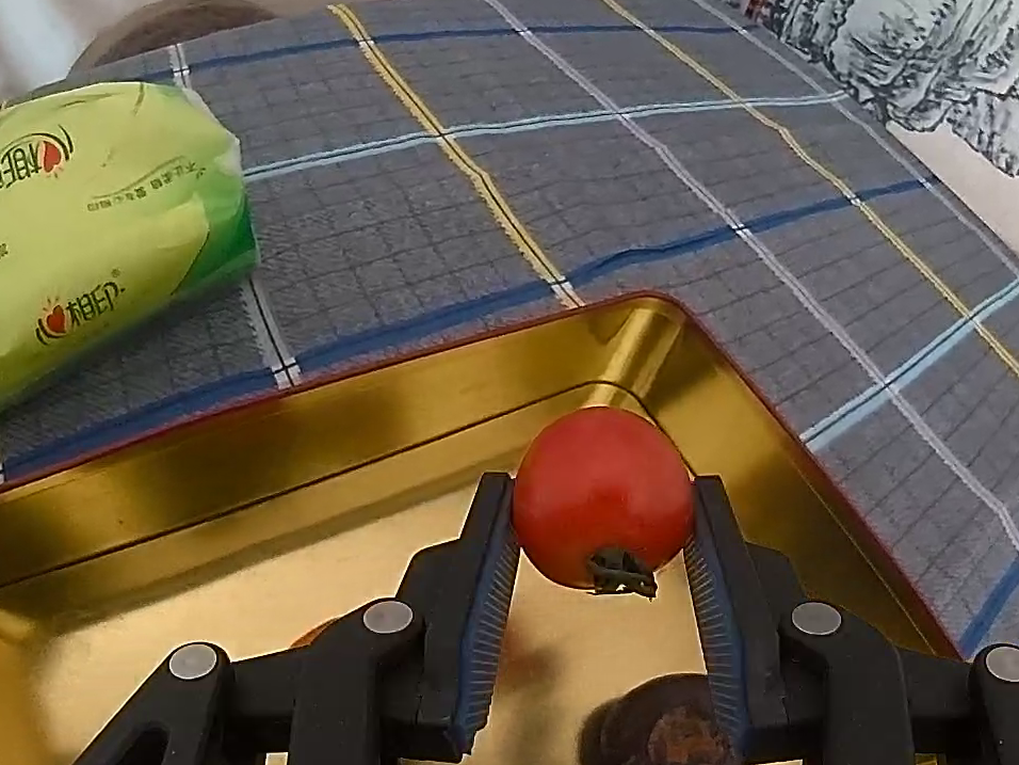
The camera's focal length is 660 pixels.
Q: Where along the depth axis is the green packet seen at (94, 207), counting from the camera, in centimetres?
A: 15.6 centimetres.
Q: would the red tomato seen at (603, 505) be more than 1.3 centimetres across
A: Yep.
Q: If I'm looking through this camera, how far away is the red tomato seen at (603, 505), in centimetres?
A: 10.2 centimetres.
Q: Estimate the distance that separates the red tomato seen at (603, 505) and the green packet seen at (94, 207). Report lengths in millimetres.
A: 176 millimetres.
